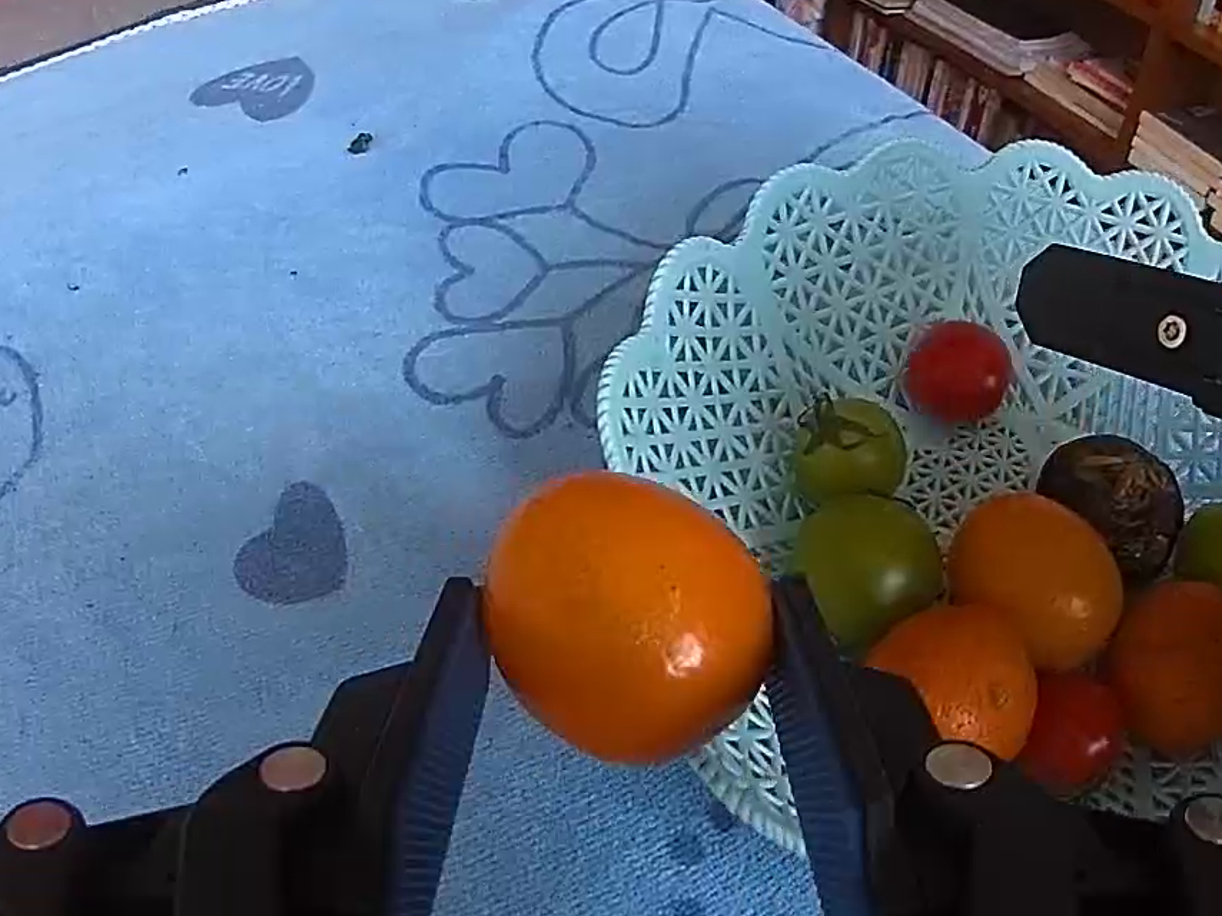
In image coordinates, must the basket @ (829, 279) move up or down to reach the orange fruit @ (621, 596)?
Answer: Down
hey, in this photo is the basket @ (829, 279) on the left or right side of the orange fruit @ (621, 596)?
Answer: Right
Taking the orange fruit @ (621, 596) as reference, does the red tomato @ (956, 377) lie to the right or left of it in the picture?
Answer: Right
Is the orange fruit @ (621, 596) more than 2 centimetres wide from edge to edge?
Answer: Yes
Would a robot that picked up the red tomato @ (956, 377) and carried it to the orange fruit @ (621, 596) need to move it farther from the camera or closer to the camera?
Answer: Closer
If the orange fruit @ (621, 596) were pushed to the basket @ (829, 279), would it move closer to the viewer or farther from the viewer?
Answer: Farther
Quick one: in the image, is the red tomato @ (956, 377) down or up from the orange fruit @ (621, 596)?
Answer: Up
